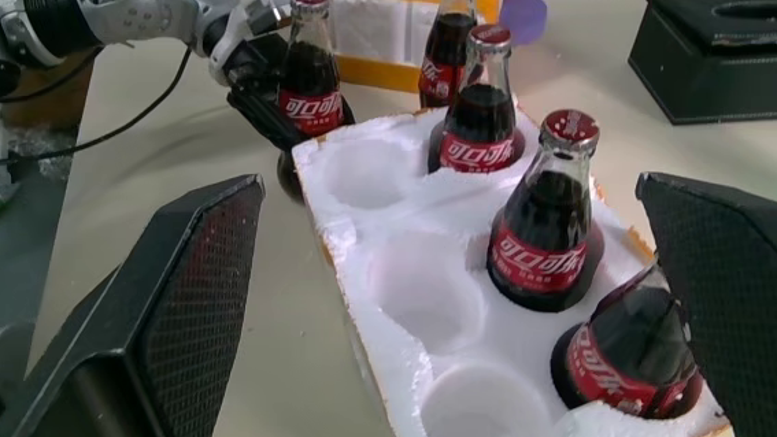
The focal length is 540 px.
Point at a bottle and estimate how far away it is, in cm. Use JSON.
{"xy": [540, 229], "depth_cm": 28.2}
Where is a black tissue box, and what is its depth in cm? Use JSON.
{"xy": [717, 58], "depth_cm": 49.6}
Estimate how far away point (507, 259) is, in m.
0.30
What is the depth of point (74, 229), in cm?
46.1
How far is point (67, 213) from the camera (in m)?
0.47
